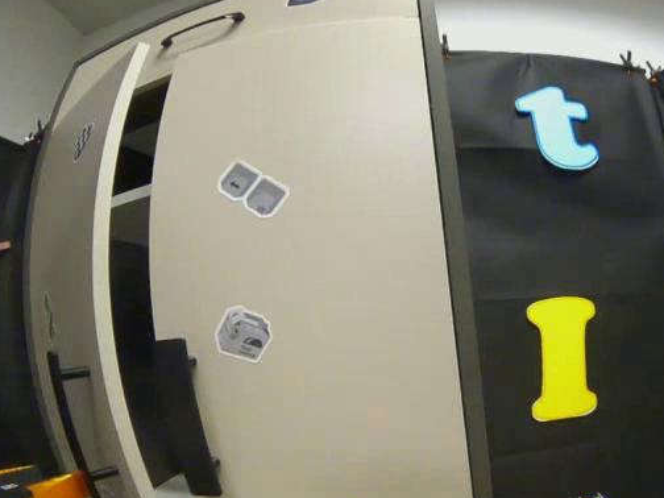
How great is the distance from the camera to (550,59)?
0.958 meters

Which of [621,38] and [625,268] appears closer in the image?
[625,268]

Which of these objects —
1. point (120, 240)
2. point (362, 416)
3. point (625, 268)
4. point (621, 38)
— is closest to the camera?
point (362, 416)

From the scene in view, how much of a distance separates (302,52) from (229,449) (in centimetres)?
39.7

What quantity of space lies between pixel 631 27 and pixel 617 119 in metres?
0.685

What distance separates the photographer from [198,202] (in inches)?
13.55

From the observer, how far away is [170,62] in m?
0.433

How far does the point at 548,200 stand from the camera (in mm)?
859

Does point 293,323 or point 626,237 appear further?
point 626,237

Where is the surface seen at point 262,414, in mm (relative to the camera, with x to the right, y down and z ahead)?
(-60, 141, 304)

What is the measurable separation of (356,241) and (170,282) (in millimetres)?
158

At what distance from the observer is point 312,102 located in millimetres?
349

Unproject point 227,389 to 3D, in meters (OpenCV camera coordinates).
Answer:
(-0.088, 0.119, 0.312)

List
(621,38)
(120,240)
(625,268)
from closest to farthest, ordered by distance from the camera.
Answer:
(120,240)
(625,268)
(621,38)

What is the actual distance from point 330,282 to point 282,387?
98 mm

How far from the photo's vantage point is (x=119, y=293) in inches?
22.65

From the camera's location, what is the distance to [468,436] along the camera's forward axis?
27.7 centimetres

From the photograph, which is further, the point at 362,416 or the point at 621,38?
the point at 621,38

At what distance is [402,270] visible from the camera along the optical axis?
0.309 meters

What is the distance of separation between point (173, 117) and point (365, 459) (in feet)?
1.240

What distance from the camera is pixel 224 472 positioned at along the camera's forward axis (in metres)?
0.300

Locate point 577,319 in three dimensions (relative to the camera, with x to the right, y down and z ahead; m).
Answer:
(0.534, 0.165, 0.796)

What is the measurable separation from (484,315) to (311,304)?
63.6 centimetres
